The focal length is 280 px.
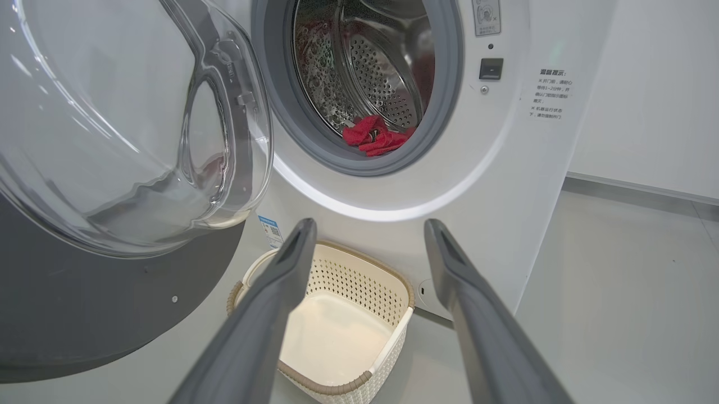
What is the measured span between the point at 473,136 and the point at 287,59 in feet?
1.071

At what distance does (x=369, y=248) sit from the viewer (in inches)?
19.87

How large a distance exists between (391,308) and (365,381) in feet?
0.631

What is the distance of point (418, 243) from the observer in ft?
1.428

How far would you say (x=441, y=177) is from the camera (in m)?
0.372

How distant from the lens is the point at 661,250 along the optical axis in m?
0.620

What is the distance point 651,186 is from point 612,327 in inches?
18.77

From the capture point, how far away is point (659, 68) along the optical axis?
0.571 m

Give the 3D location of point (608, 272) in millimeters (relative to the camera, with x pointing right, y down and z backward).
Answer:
(554, 159, -589)

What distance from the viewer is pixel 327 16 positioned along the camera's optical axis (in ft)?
2.045

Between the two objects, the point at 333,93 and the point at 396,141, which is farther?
the point at 333,93

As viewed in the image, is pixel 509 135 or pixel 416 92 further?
pixel 416 92

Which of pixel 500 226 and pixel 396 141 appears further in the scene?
pixel 396 141

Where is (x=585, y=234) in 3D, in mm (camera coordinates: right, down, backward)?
(582, 86, -688)

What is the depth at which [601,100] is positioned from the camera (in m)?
0.664

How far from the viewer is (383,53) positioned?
67.0 centimetres

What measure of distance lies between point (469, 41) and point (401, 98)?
44.3 cm
